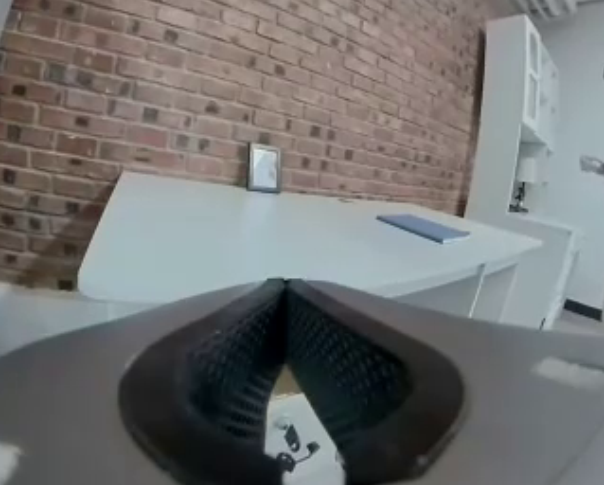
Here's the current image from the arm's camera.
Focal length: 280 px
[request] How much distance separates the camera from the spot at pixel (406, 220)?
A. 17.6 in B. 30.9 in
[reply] B. 30.9 in
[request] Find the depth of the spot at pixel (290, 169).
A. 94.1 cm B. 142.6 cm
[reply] A. 94.1 cm
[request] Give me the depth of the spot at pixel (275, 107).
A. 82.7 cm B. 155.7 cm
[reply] A. 82.7 cm
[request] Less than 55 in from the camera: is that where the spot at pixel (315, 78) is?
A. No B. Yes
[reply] B. Yes
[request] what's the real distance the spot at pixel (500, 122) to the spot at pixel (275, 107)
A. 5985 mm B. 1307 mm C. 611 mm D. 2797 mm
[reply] B. 1307 mm
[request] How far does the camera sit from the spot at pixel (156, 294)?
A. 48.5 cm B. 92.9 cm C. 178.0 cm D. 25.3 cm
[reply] D. 25.3 cm
